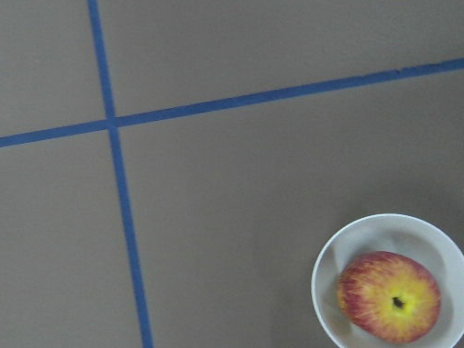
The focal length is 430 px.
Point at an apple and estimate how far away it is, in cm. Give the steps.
Position in the image: (389, 294)
Edge pixels: (370, 333), (408, 257)
Span in pixels = sqrt((408 - 370)^2 + (333 - 257)^2) = 85 px
True span: about 6.4 cm
Depth = focal length * true span / span in pixels = 430 * 6.4 / 85 = 32.4 cm
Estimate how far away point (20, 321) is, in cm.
40.4
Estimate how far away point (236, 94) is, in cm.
40.0
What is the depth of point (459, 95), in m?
0.38
